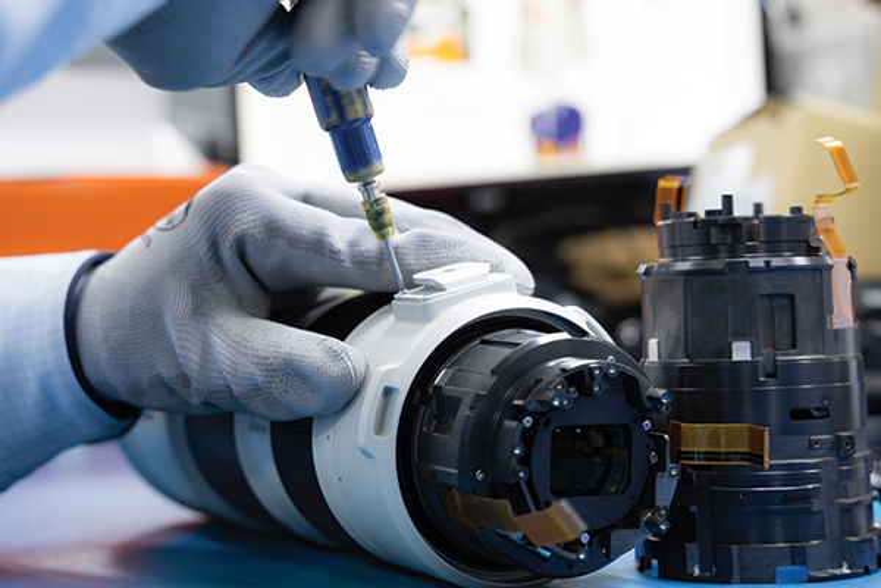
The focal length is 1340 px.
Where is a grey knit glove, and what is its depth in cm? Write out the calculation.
Location: (225, 294)
Edge pixels: (80, 352), (485, 237)
Span in the image = sqrt((485 - 80)**2 + (352 - 237)**2) = 421 px
True span ~ 15.3 cm
Distance from the camera = focal length * true span / span in the image = 1340 * 15.3 / 421 = 48.7 cm
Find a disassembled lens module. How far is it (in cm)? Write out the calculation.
Location: (762, 396)
Edge pixels: (731, 197), (776, 581)
Span in the image = sqrt((776 - 731)**2 + (581 - 197)**2) = 387 px
True span ~ 13.1 cm
Distance from the camera = focal length * true span / span in the image = 1340 * 13.1 / 387 = 45.4 cm
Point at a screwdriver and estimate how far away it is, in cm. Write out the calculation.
Location: (357, 153)
Edge pixels: (323, 78), (405, 288)
Span in the image = sqrt((405 - 323)**2 + (288 - 78)**2) = 225 px
True span ~ 7.8 cm
Distance from the camera = focal length * true span / span in the image = 1340 * 7.8 / 225 = 46.5 cm
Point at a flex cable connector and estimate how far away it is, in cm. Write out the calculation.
Location: (833, 235)
Edge pixels: (831, 137), (842, 328)
Span in the image = sqrt((842 - 831)**2 + (328 - 137)**2) = 191 px
True span ~ 6.6 cm
Distance from the camera = focal length * true span / span in the image = 1340 * 6.6 / 191 = 46.3 cm
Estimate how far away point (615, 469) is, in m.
0.43
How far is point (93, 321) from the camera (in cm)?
51.3
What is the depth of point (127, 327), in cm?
49.8
